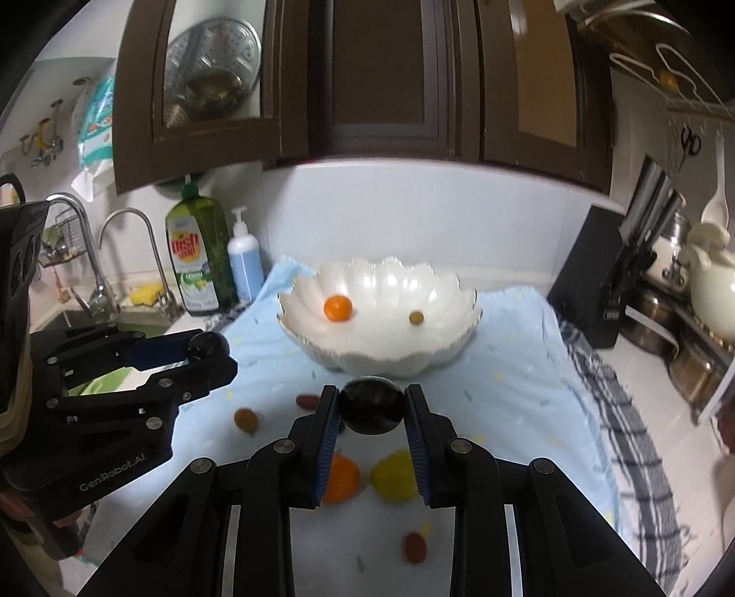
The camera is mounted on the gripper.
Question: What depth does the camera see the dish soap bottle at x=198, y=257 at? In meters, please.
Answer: 0.42 m

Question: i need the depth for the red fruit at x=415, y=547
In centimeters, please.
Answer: 16 cm

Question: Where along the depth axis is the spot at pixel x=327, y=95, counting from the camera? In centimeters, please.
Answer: 48 cm

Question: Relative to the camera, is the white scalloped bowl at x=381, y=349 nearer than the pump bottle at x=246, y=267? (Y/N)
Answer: Y

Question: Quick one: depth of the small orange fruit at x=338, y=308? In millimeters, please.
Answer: 435 mm

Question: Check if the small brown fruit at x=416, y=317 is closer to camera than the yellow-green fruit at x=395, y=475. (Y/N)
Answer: N

